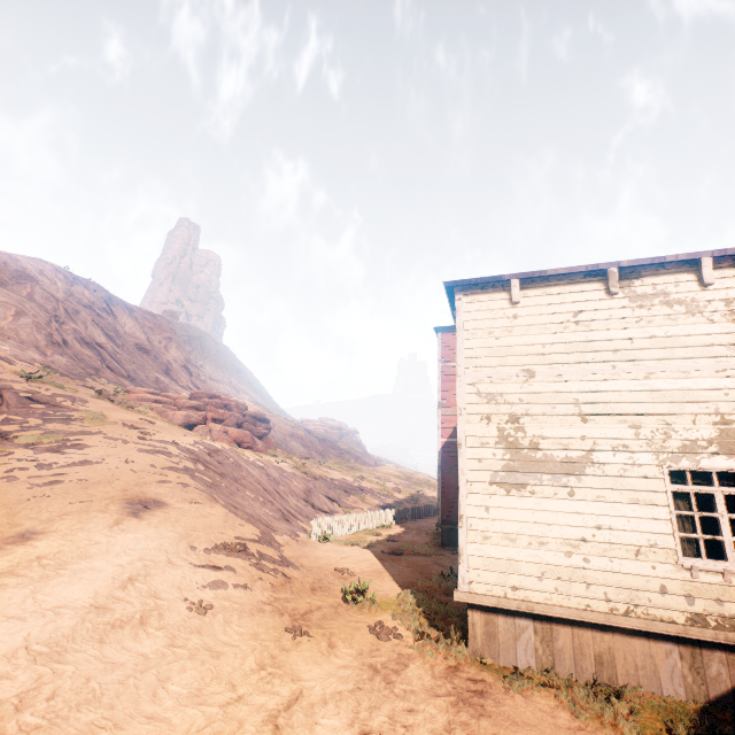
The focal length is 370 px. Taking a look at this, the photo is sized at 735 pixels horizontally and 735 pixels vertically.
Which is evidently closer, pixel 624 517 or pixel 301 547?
pixel 624 517

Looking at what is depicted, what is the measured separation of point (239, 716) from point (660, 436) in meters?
7.45

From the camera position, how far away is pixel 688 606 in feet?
18.2

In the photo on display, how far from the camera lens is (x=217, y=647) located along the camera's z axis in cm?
588

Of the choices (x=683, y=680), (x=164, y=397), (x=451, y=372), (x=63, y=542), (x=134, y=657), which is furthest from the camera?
(x=164, y=397)

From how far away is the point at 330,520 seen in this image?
59.4ft

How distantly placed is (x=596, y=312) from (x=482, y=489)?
411 centimetres

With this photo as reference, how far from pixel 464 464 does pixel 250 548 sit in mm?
6680

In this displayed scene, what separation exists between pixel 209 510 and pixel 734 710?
12.0 meters

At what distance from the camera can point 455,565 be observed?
535 inches

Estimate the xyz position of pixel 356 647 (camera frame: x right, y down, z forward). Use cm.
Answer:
(-19, 498, 655)

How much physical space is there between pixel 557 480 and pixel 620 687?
3.06 meters

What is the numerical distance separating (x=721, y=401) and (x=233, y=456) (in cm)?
2027

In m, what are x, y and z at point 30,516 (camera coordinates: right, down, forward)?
(-8.18, 3.61, 8.92)

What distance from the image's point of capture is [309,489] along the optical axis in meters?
26.2

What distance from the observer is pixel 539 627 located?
6148mm

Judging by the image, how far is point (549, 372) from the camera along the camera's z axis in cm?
716

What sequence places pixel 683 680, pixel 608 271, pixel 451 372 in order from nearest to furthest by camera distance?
pixel 683 680 < pixel 608 271 < pixel 451 372

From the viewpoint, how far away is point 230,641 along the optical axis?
6.16m

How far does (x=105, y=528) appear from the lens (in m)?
8.88

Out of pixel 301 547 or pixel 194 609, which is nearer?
pixel 194 609

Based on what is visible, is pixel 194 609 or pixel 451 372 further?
pixel 451 372

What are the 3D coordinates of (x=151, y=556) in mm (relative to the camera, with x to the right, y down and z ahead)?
(-4731, 4129, 8031)
